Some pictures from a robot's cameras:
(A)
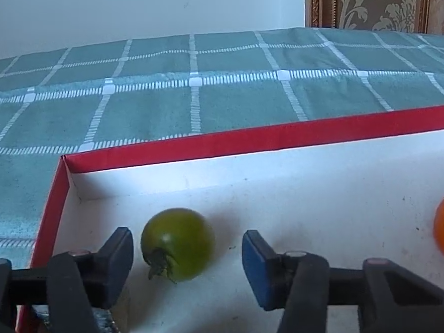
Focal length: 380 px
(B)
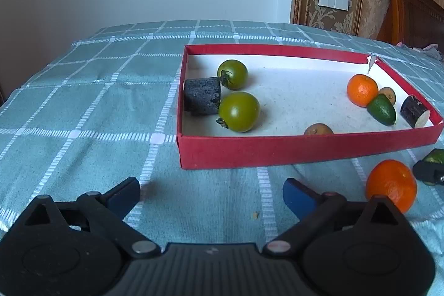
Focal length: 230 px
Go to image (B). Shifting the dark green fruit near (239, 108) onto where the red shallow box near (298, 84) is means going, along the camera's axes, 8.9 centimeters right, 3.8 centimeters up and 9.6 centimeters forward.
